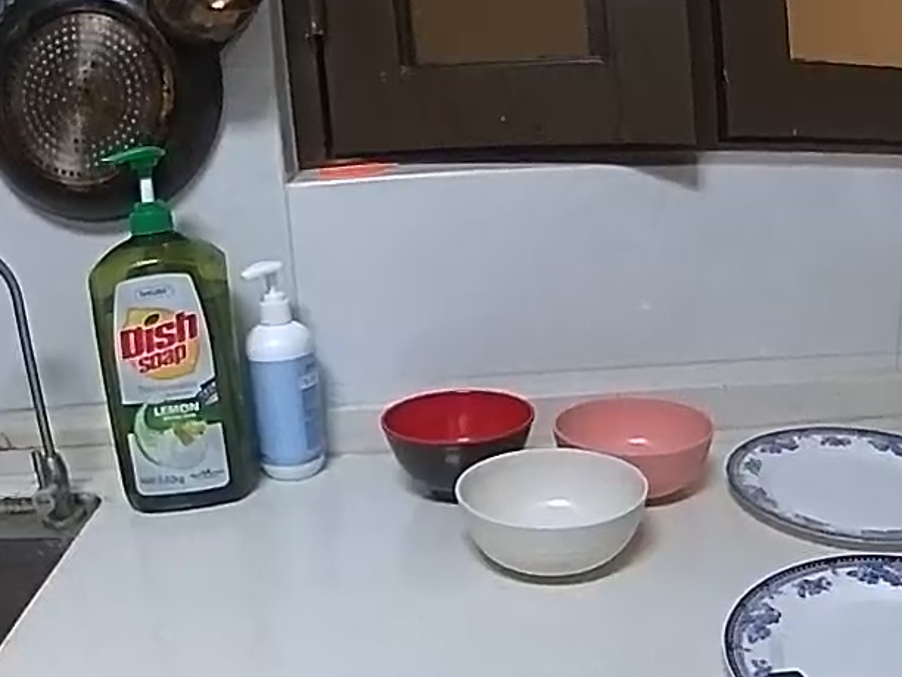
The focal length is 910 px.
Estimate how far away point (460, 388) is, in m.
0.809
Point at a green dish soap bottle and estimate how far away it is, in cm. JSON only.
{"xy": [158, 292], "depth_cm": 66.6}
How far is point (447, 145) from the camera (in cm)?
76.8
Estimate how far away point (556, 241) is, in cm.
76.1
